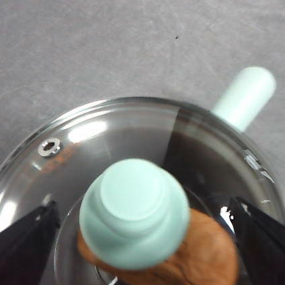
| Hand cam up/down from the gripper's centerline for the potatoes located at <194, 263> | down |
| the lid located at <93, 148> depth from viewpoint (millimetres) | 187 |
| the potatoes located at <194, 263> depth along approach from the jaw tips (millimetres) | 9 |
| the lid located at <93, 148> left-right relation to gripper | left |
